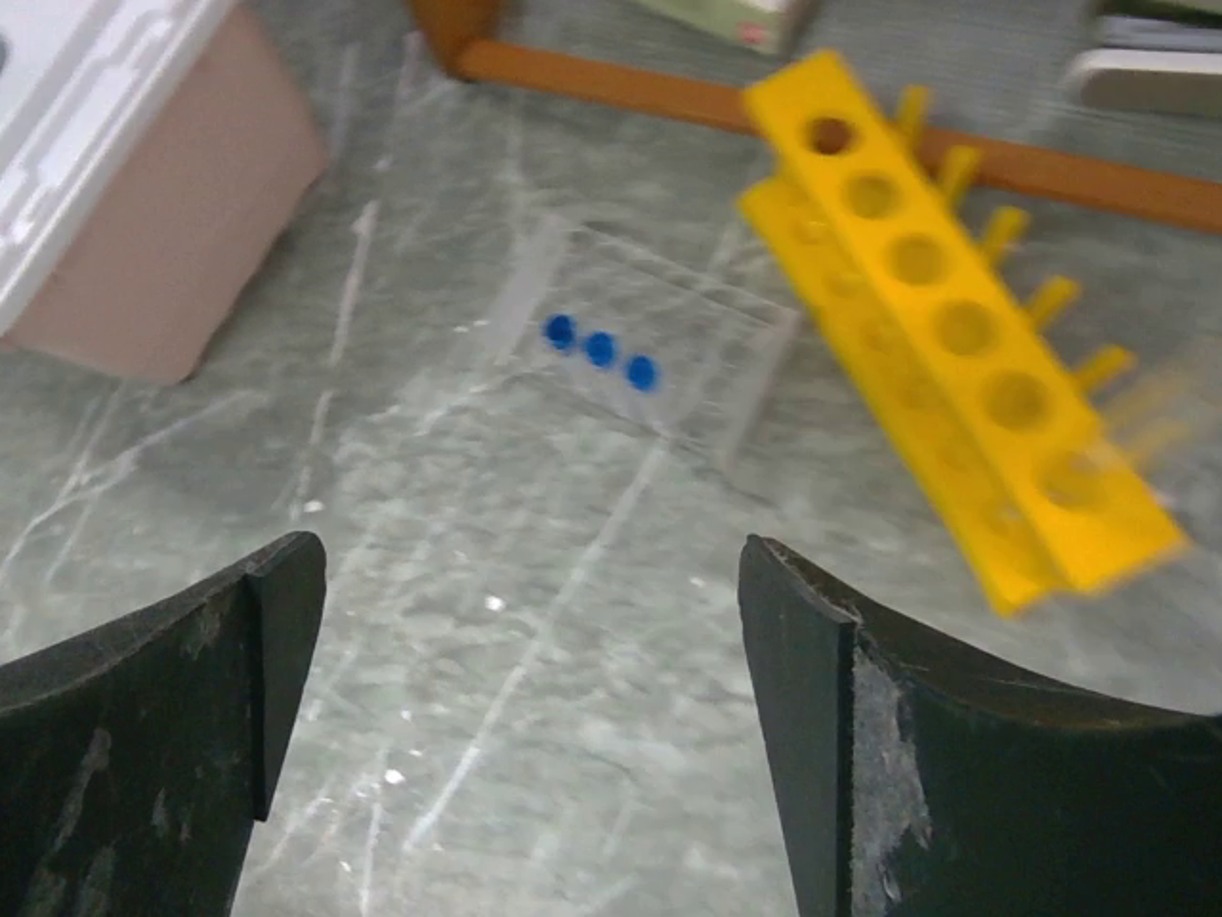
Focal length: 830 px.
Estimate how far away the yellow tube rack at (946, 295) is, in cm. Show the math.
True size ~ 22.9 cm
Edge pixels: (795, 63), (1121, 580)
Apparent size = sqrt((1121 - 795)**2 + (580 - 63)**2) = 611 px
Depth = focal length * true size / apparent size = 830 * 22.9 / 611 = 31.1 cm
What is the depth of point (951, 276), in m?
0.304
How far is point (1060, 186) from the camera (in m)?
0.377
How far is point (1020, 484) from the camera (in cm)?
28.3
